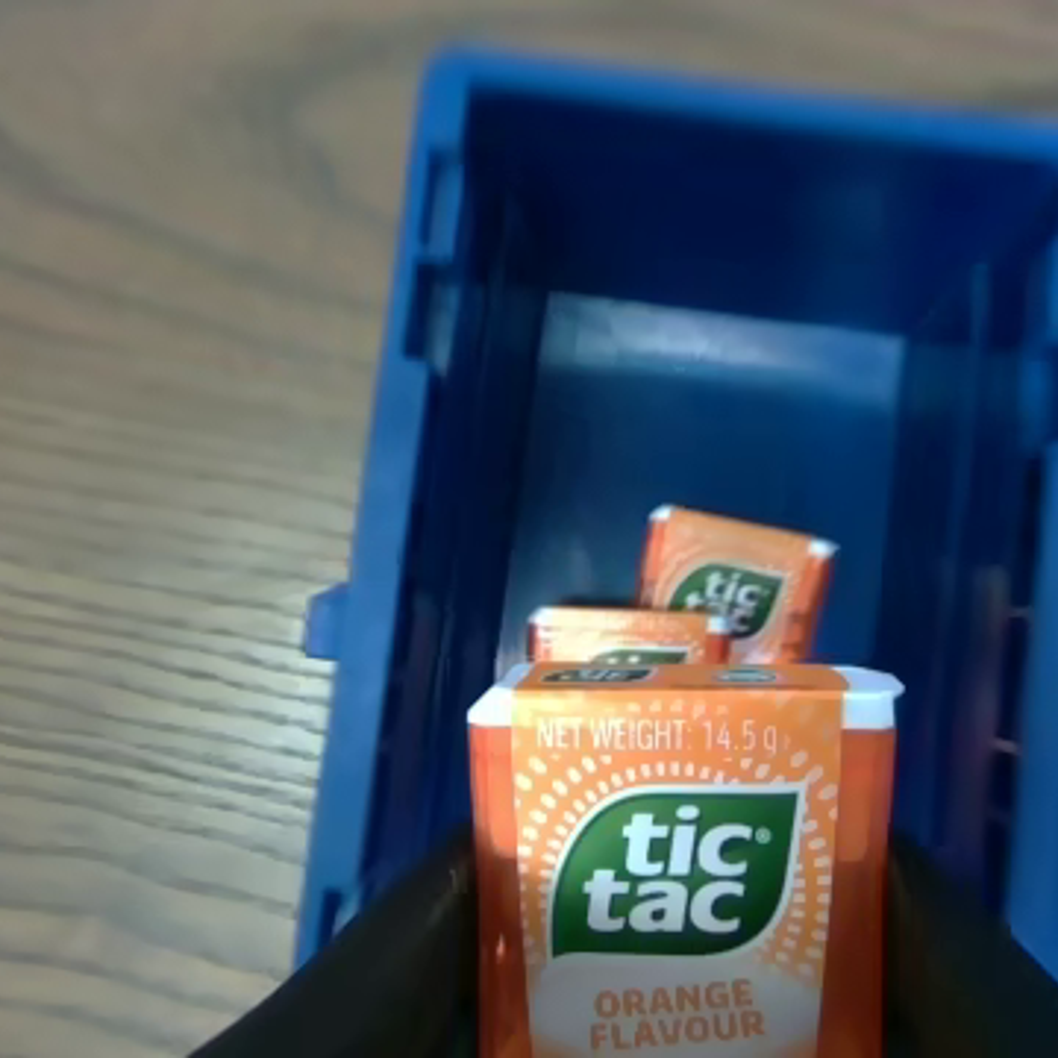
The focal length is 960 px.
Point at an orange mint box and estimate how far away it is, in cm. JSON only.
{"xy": [677, 780], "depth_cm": 7.6}
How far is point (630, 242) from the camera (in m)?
0.176
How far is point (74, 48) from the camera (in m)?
0.217
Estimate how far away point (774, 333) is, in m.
0.207
